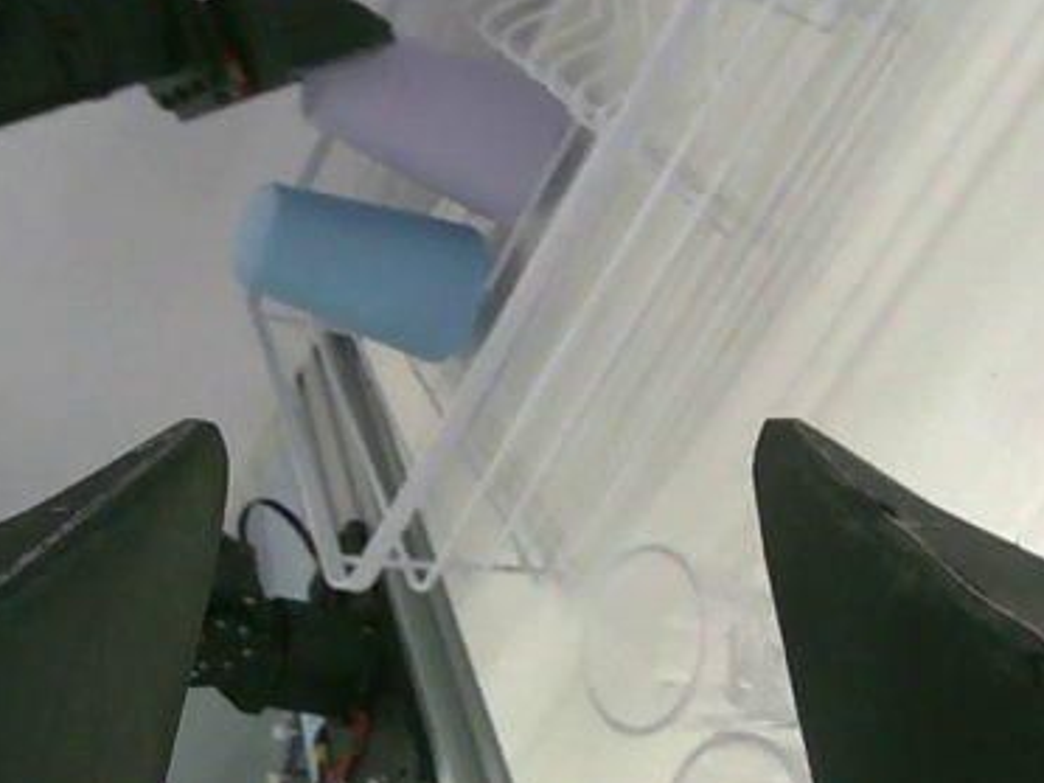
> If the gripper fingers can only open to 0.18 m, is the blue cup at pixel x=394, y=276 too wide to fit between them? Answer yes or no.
No.
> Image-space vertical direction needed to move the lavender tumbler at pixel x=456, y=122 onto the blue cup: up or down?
Down.
